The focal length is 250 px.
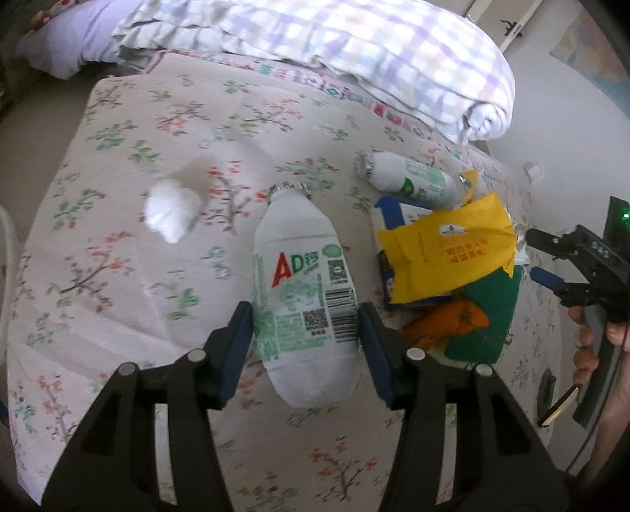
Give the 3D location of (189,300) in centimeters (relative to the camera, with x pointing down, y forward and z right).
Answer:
(2.8, 13.6, -7.7)

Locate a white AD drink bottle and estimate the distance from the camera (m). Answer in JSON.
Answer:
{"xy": [303, 291], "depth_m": 0.110}

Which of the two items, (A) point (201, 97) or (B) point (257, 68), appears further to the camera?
(B) point (257, 68)

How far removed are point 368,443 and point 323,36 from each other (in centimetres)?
39.9

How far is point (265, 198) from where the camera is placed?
17.9 centimetres

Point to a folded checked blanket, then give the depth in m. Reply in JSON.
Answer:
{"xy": [355, 48], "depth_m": 0.207}

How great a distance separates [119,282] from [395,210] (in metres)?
0.21

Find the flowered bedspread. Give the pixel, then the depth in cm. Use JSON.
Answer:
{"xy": [115, 275], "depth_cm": 12.2}

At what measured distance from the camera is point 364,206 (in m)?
0.21

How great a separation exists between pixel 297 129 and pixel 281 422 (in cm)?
24.6

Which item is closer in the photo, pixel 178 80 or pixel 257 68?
pixel 178 80

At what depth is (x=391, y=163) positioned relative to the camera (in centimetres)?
19.9

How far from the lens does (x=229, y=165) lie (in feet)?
0.59

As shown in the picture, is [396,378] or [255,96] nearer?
[396,378]

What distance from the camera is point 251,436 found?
11.6 centimetres

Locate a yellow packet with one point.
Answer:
(447, 248)

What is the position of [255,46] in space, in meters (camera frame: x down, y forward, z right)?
(-0.269, 0.224, -0.073)

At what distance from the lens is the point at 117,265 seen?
12.4 cm

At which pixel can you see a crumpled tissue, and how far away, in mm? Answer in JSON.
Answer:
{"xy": [171, 210], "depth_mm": 136}

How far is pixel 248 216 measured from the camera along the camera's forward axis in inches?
6.70

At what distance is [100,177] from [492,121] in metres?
0.43

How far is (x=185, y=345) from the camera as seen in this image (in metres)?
0.12
